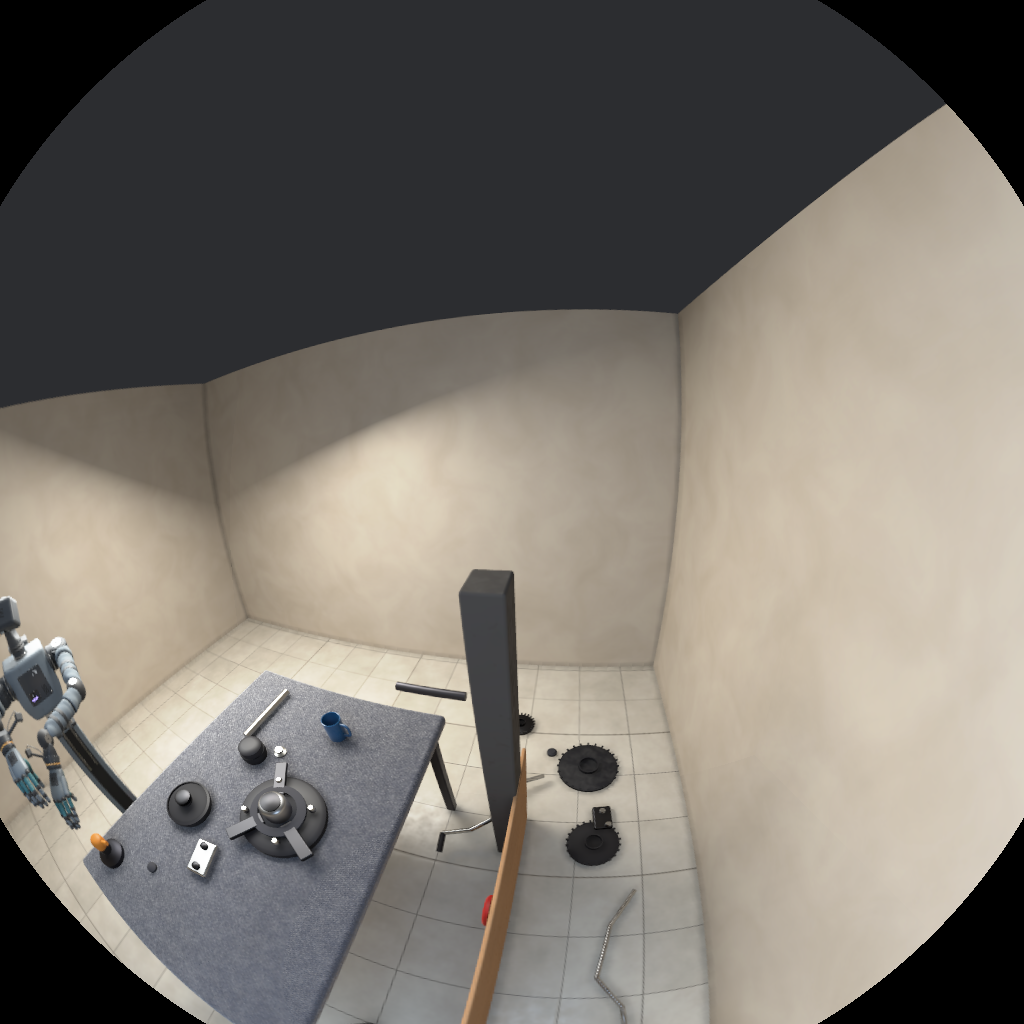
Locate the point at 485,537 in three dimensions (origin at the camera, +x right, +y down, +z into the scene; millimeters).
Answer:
(-166, 159, 2241)

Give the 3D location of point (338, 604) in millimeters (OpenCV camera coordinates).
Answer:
(-1397, 745, 2601)

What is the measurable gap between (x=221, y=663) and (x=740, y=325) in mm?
4036

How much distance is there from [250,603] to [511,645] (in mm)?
3372

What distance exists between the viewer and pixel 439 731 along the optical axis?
111.6 centimetres

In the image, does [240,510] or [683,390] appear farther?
[240,510]

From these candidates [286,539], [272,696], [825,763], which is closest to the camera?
[825,763]

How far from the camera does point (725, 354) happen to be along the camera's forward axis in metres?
1.190

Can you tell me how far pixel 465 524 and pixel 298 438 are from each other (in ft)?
4.601

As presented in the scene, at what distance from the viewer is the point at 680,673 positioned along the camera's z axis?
1.715 meters

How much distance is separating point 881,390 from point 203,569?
13.547 feet

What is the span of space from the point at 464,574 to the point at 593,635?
97.4 centimetres

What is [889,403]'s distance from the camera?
0.402 m

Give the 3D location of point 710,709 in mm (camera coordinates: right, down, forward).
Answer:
(866, 861, 1238)

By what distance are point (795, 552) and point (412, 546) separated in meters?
2.137

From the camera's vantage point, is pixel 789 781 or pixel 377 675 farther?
pixel 377 675

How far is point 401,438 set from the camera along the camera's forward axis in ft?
7.046

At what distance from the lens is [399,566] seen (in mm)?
2401

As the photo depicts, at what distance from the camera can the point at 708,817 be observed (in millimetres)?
949

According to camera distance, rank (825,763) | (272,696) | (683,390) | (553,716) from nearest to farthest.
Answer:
(825,763) → (272,696) → (683,390) → (553,716)

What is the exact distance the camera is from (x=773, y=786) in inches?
25.06

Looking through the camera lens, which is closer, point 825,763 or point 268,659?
point 825,763

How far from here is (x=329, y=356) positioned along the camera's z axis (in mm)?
2065
